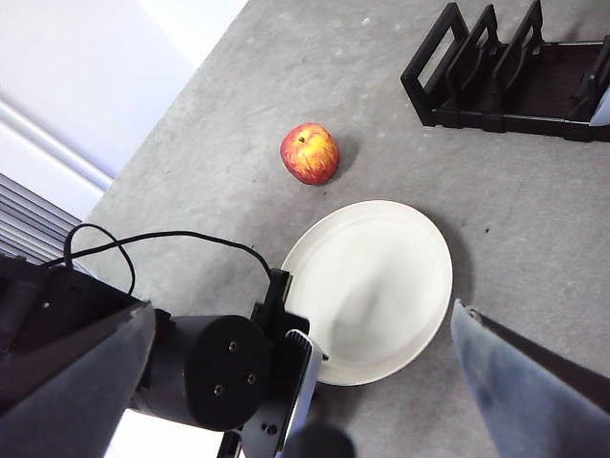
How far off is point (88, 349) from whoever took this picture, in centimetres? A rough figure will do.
about 9 cm
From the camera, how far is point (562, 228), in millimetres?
about 378 mm
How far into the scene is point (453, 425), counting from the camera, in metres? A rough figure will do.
about 0.35 m
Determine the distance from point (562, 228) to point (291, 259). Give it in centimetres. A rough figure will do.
about 28 cm
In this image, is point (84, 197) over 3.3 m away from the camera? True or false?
false
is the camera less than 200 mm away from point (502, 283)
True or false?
false
